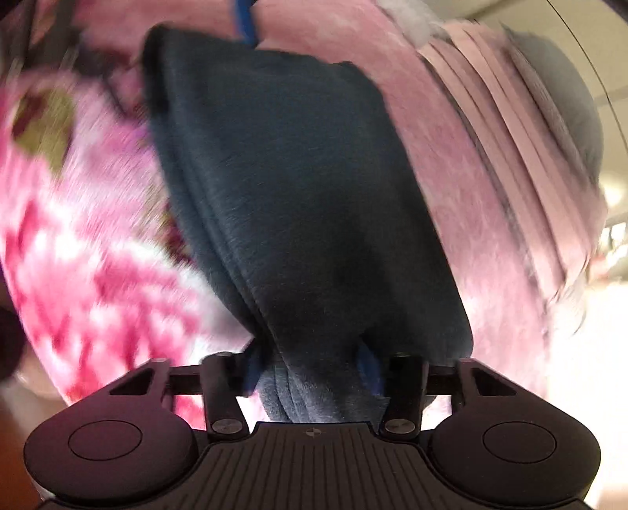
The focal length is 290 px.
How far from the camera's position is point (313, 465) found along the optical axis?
4.6 centimetres

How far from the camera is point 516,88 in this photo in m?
0.441

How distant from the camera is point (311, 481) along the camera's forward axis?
0.137 feet

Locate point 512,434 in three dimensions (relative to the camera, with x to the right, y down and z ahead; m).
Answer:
(0.044, 0.035, 0.044)

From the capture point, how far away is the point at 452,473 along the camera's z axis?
3.9cm

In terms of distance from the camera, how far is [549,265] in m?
0.532

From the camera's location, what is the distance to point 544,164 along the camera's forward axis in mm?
451

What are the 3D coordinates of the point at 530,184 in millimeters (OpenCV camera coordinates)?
(493, -194, 489)

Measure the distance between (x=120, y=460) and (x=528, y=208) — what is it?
74.3 centimetres

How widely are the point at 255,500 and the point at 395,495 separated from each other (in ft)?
0.077

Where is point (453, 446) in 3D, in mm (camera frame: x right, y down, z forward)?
(29, 34, 45)

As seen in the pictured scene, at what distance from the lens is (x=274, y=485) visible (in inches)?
1.59

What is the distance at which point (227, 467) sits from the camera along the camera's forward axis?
0.044 meters

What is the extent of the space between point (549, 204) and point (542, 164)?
0.296 feet

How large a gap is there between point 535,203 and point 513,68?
13.05 inches

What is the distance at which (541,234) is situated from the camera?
0.518 metres
